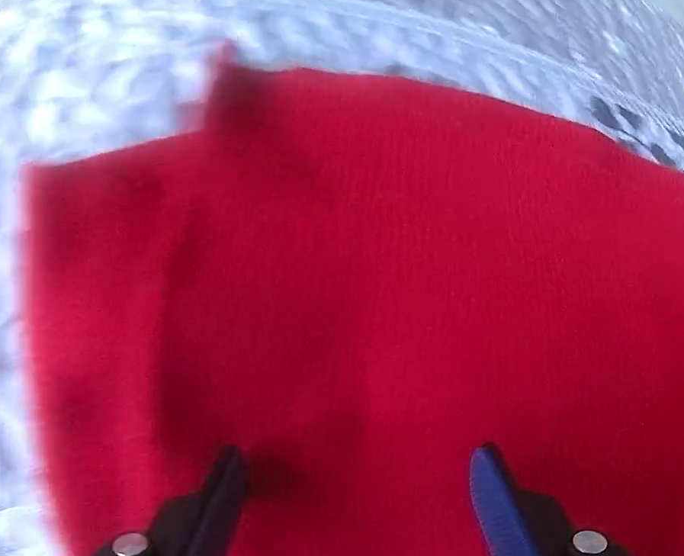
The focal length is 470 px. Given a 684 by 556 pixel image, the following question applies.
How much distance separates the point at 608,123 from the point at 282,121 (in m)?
0.190

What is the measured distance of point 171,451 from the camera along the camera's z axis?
0.381 feet

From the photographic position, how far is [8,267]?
0.424 feet

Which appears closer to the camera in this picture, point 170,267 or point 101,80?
point 170,267

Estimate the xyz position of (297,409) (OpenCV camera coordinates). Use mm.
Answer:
(-13, 37, 128)

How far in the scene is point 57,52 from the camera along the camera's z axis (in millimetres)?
160

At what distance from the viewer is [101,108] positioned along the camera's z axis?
0.510 ft

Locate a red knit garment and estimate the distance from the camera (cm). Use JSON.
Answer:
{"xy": [435, 268], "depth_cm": 14.7}

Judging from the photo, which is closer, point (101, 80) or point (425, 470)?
point (425, 470)

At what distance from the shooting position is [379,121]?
162 mm

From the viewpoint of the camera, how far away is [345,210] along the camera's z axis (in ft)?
0.485

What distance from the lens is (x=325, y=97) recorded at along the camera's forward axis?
163mm

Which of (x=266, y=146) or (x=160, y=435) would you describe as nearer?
(x=160, y=435)

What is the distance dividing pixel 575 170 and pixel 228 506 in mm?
177

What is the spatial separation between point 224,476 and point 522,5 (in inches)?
11.81

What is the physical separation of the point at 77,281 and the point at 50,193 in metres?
0.037

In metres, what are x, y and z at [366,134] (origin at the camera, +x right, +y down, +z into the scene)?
(0.008, -0.050, 0.159)

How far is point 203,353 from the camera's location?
0.414 ft
